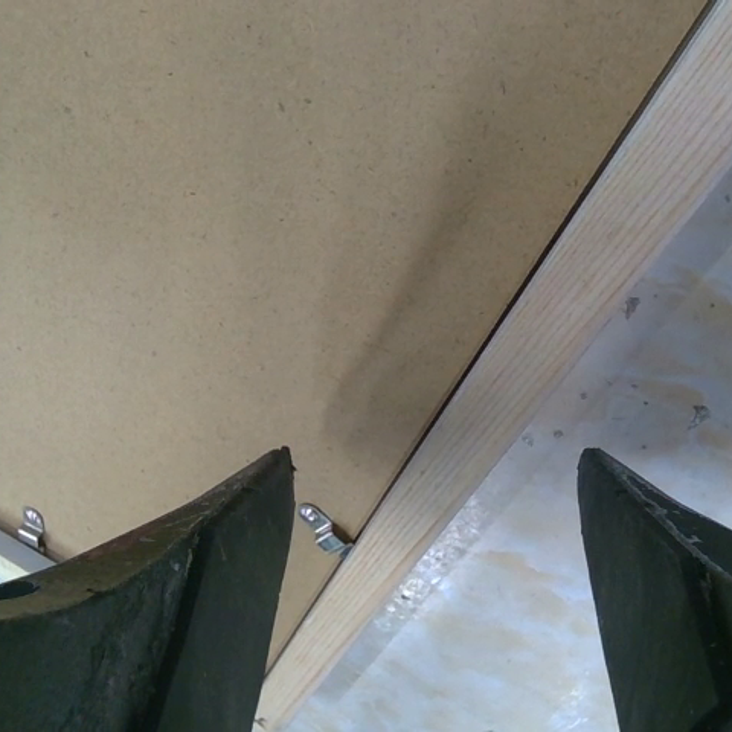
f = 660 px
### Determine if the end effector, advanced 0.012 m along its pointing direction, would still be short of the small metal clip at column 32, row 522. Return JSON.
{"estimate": true}

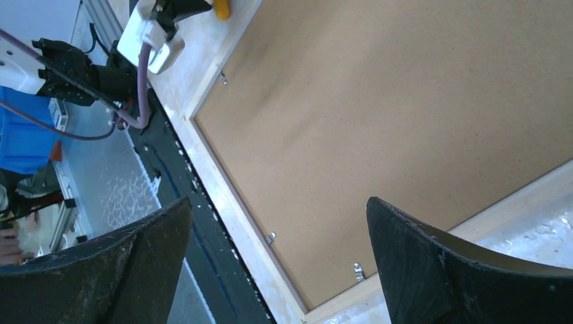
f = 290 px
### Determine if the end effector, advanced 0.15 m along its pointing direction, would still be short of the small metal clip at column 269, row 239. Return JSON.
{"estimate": false}

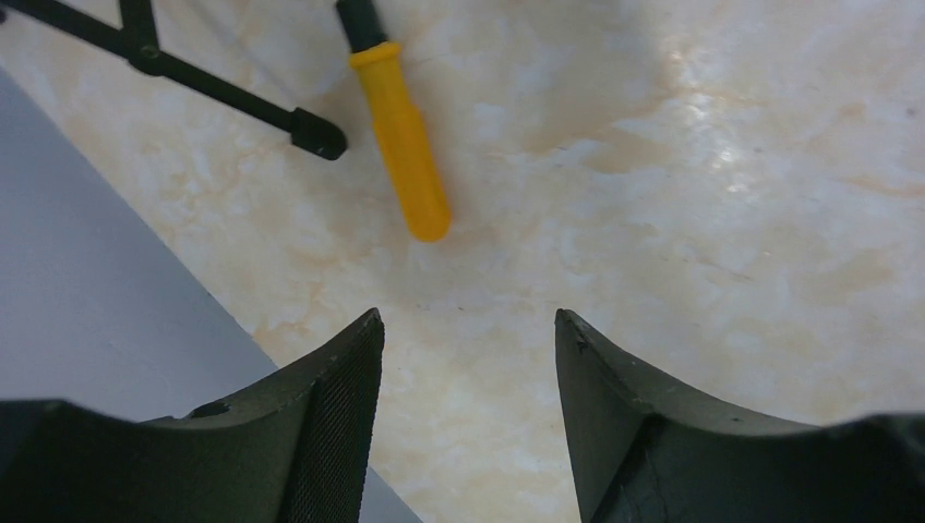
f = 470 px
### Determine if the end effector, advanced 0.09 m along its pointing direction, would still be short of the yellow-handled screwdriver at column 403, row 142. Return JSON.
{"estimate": false}

